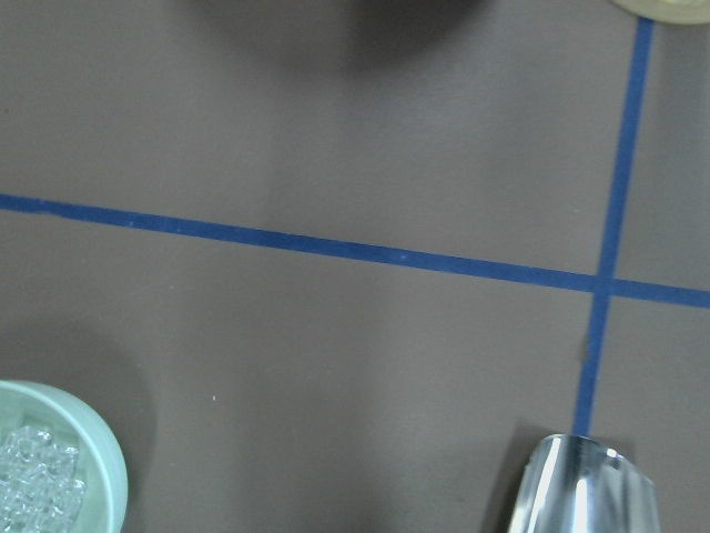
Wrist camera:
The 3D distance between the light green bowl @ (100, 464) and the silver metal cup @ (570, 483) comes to 257 millimetres.
